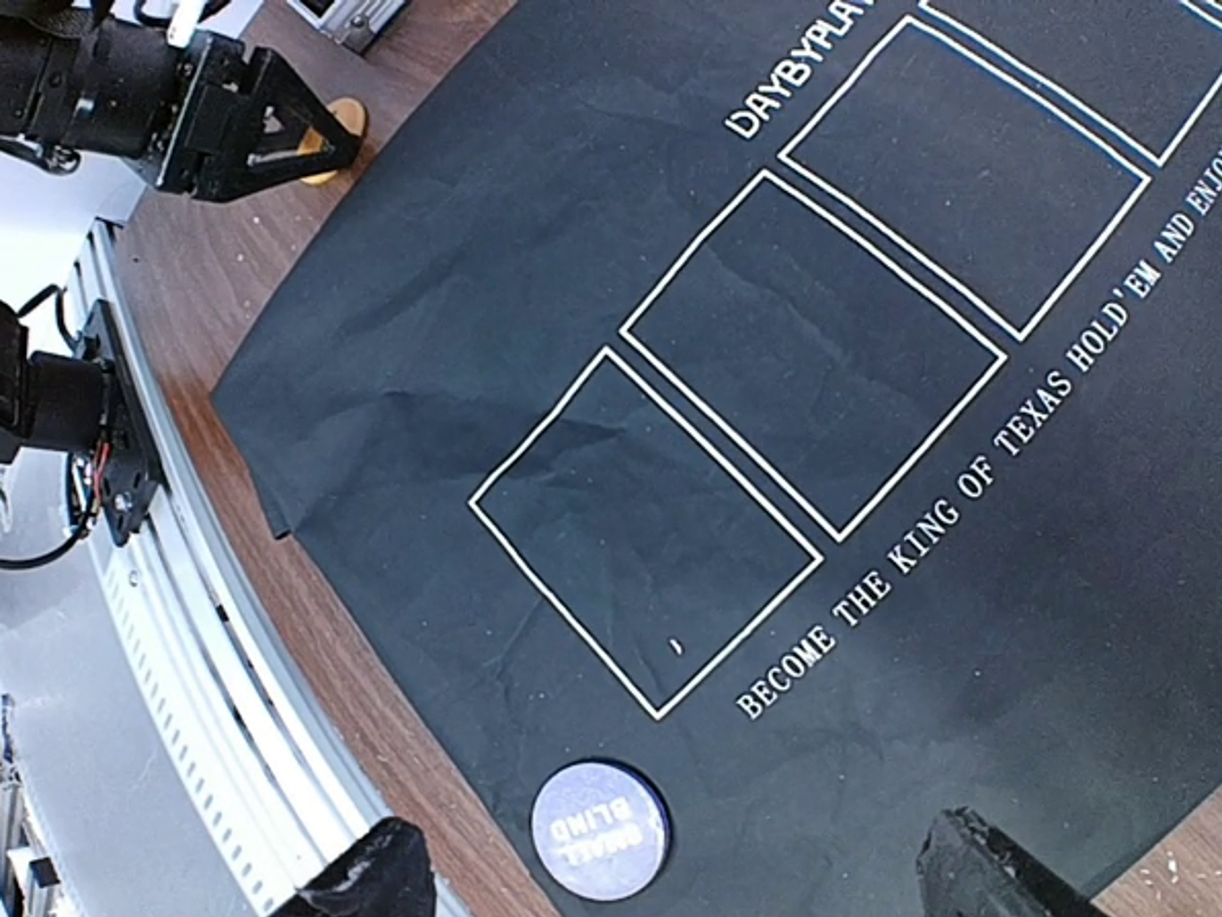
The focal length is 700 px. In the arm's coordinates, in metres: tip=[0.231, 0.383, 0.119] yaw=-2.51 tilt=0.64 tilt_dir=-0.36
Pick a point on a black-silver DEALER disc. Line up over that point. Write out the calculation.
Black-silver DEALER disc: at (599, 819)
Going straight down, the gripper lands at: (813, 715)
Offset right in the image: about -0.068 m
Offset up in the image: about -0.038 m
Image right, in the arm's axes = (cos(yaw), sin(yaw)) = (cos(-2.51), sin(-2.51)) = (-0.807, -0.590)
Image up, in the arm's axes = (-sin(yaw), cos(yaw)) = (0.590, -0.807)
Move = offset right * image right + offset up * image up = -0.068 * (-0.807, -0.590) + (-0.038) * (0.590, -0.807) = (0.032, 0.071) m
Target = tip + move = (0.231, 0.383) + (0.032, 0.071) = (0.263, 0.454) m
Length of the move = sqrt(0.032^2 + 0.071^2) = 0.078 m
Lined up before moving (within 0.02 m)? 0.078 >= 0.02, so no
